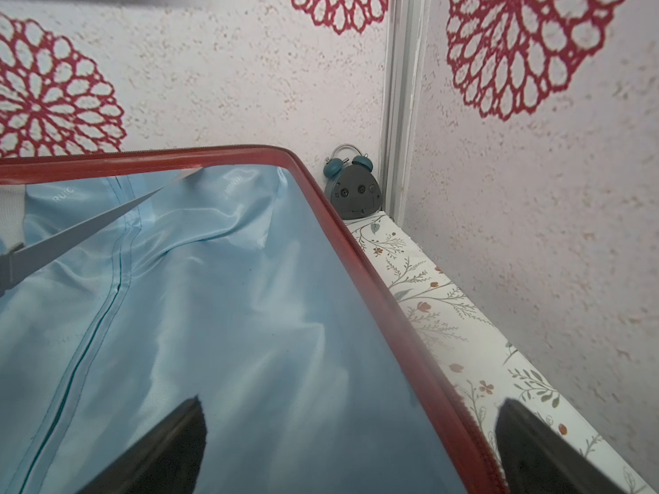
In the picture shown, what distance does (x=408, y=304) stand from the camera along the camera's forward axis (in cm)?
32.4

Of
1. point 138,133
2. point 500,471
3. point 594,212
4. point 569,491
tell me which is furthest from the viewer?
point 138,133

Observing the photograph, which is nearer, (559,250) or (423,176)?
(559,250)

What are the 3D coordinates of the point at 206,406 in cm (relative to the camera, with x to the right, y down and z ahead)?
(-8.6, 10.6, 21.8)

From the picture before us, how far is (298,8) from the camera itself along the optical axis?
0.384 metres

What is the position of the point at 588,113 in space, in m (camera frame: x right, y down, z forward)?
(0.208, -0.100, 0.224)

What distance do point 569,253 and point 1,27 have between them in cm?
60.6

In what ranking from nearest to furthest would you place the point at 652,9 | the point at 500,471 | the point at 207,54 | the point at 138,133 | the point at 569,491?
the point at 569,491
the point at 500,471
the point at 652,9
the point at 207,54
the point at 138,133

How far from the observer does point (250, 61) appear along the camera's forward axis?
403 millimetres

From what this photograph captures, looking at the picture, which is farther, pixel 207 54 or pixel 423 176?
pixel 423 176

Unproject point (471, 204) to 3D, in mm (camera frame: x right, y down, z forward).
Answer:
(181, -51, 367)

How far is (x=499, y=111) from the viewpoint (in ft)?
1.002

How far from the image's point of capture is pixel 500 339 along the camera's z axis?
0.279 metres

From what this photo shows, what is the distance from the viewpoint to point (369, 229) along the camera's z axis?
46.1 centimetres

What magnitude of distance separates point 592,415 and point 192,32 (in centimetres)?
57.2

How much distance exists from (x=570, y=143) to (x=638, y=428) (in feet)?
0.734

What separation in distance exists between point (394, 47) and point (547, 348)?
40.4 centimetres

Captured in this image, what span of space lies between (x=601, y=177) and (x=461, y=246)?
18.5 centimetres

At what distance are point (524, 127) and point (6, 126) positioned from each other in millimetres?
578

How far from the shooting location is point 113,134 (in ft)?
1.342

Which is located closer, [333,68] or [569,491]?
[569,491]

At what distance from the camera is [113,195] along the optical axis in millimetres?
318

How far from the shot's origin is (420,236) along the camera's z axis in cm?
48.8
